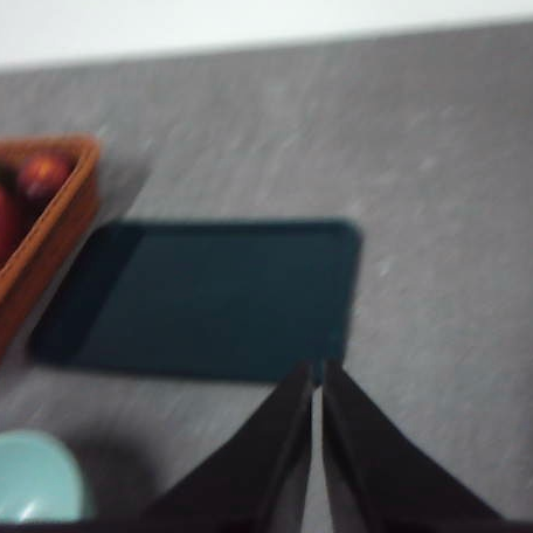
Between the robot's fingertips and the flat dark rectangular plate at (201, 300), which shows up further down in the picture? In the picture, the robot's fingertips appear further down.
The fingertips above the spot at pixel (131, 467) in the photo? Yes.
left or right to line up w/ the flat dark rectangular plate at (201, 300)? I'd say left.
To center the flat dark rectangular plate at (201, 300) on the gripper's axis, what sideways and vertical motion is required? It's 0.094 metres to the left and 0.126 metres down.
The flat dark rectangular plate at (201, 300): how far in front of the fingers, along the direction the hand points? It's 0.291 metres.
